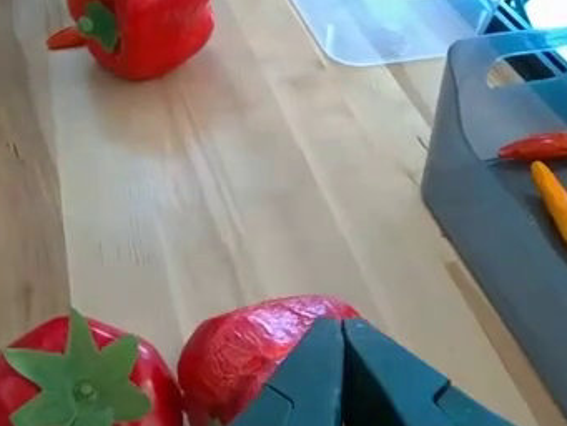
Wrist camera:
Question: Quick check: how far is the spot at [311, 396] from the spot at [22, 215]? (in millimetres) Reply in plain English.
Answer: 244 millimeters or so.

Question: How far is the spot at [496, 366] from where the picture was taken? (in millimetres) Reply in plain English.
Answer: 235 millimeters.

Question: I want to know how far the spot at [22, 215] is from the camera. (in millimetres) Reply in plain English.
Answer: About 273 millimeters.

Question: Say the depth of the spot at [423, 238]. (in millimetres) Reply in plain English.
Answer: Close to 283 millimeters.

